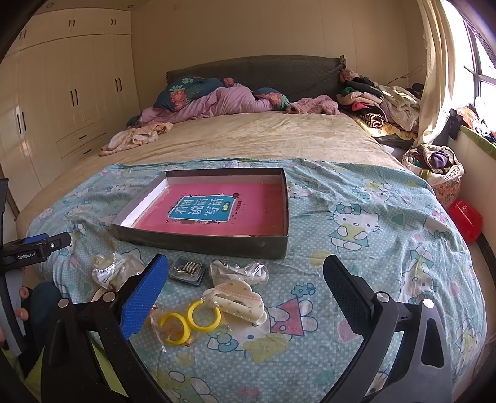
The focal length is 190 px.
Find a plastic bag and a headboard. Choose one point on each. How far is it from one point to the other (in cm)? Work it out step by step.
Plastic bag: at (254, 273), depth ~ 22.1 cm
Headboard: at (298, 77), depth ~ 164.5 cm
Offset in the image plane ~ 152.2 cm
Depth offset = 164.5 - 22.1 = 142.4 cm
Distance = sqrt(offset in the image plane**2 + depth offset**2) = sqrt(152.2**2 + 142.4**2) = 208.4 cm
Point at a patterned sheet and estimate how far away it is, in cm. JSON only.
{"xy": [381, 219], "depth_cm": 29.2}
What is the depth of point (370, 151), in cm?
60.5
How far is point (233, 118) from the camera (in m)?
1.289
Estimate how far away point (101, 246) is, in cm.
29.0
